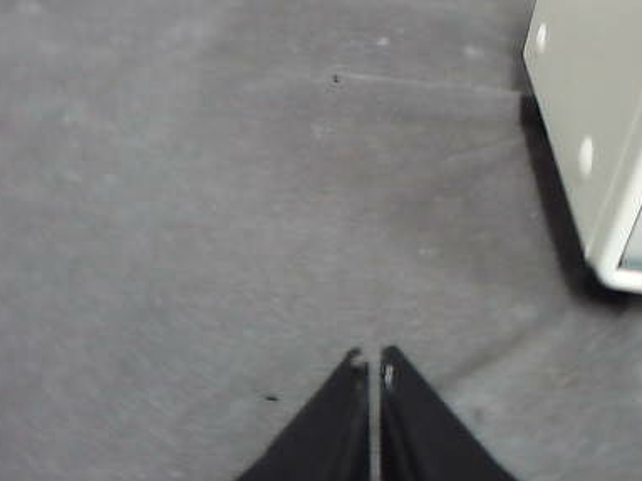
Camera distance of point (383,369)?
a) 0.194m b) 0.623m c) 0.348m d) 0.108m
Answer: d
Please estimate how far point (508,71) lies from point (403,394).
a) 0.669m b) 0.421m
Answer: b
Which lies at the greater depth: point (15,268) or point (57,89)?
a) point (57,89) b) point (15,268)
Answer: a
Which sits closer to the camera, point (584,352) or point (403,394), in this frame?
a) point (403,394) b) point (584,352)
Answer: a
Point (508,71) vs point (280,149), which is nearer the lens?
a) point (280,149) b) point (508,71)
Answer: a
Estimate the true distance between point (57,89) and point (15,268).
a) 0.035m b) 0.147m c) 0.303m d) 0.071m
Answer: b
